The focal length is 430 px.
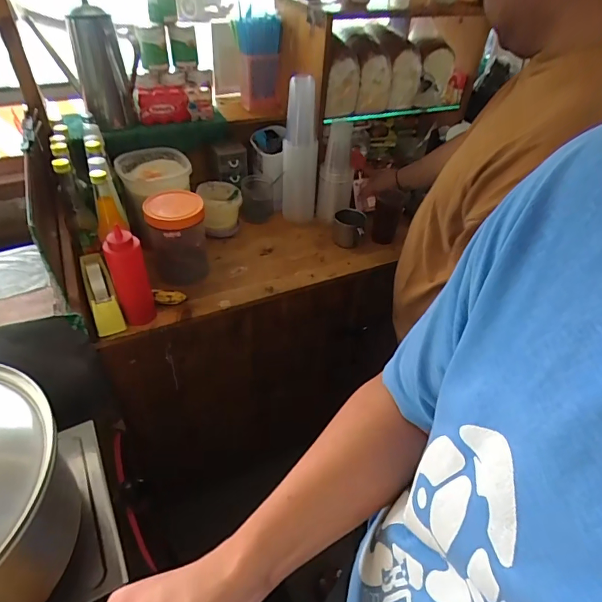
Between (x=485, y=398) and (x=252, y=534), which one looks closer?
(x=485, y=398)

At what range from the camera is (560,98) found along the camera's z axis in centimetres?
50.1

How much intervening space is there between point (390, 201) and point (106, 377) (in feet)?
2.600

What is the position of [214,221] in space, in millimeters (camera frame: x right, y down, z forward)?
(-225, -206, 1108)

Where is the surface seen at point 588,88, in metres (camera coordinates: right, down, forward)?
(0.321, -0.237, 0.478)

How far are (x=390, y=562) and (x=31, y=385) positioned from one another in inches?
17.84

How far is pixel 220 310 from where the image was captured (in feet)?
3.081

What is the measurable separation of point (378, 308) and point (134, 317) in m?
0.604

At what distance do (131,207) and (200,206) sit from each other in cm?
26.8

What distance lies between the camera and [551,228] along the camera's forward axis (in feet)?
0.741

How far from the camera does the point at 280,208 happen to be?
1.242 meters

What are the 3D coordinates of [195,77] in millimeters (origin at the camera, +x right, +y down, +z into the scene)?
(-286, -603, 1158)

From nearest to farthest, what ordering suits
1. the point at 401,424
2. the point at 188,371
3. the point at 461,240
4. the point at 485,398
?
the point at 485,398 < the point at 401,424 < the point at 461,240 < the point at 188,371

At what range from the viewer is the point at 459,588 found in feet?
0.895

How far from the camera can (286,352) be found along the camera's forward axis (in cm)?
110.6

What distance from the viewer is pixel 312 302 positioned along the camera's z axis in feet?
3.463

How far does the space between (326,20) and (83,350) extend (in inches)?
30.55

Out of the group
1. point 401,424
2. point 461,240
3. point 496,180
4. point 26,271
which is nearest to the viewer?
point 401,424

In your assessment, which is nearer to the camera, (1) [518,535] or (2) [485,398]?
(1) [518,535]

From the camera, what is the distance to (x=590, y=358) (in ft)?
0.665

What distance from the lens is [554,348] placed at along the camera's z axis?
21.9 centimetres

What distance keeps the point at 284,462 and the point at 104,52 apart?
1.191 meters

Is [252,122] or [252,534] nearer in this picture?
[252,534]
